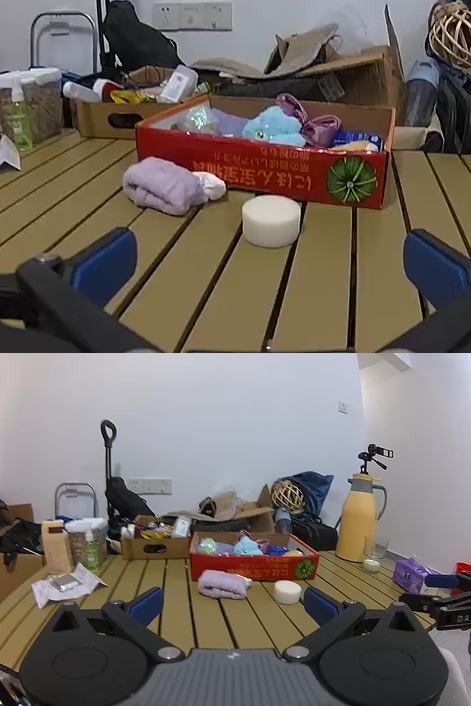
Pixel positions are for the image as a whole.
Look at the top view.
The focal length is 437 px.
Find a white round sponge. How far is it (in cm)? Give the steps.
Position in the image: (271, 221)
Edges: (242, 222), (300, 222)
Size in the image = 300 - 242 = 58 px
True size ≈ 5.7 cm
Depth = focal length * true size / size in the image = 437 * 5.7 / 58 = 42.9 cm
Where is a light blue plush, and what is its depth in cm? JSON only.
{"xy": [271, 125], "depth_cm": 61.7}
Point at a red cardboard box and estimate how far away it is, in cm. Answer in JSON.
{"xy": [259, 168], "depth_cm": 51.2}
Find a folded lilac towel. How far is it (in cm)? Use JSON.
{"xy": [165, 186], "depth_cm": 46.6}
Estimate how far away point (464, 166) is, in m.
0.614
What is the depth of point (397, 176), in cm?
58.5
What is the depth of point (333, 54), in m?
1.022
